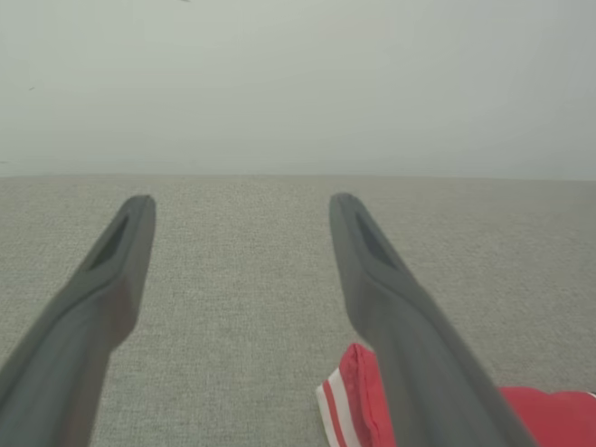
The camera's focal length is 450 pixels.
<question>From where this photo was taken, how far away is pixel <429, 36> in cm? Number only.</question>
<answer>57.0</answer>
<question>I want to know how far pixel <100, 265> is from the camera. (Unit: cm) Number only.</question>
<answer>8.1</answer>
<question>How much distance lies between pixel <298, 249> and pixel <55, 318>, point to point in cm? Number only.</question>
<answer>29.1</answer>
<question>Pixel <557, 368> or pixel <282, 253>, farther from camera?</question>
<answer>pixel <282, 253></answer>
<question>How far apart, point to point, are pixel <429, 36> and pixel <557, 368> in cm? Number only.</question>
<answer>43.7</answer>
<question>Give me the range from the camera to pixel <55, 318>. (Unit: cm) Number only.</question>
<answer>6.9</answer>
